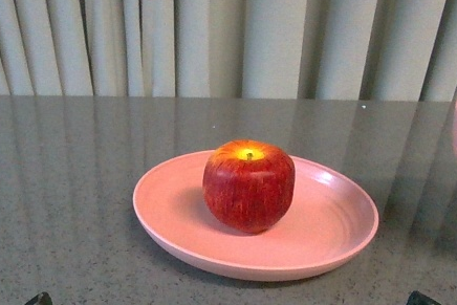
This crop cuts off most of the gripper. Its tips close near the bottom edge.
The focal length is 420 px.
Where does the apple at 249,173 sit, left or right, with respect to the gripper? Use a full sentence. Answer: To center on the apple at 249,173, the arm must translate right.
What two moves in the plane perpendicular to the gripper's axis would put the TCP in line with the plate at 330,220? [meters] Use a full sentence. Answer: The in-plane displacement from the gripper axis to the plate at 330,220 amounts to 0.11 meters right and 0.11 meters down.
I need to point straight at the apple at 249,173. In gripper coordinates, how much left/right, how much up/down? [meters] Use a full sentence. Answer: To center the apple at 249,173 on the tool axis, the gripper moves 0.04 meters right and 0.06 meters down.
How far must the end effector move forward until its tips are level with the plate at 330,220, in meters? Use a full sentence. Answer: Moving straight along its axis, the tool tip reaches the level of the plate at 330,220 after 0.22 meters.
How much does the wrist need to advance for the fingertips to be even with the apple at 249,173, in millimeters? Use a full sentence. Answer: The forward distance from the fingertips along the gripper's pointing direction to the apple at 249,173 is 195 millimeters.
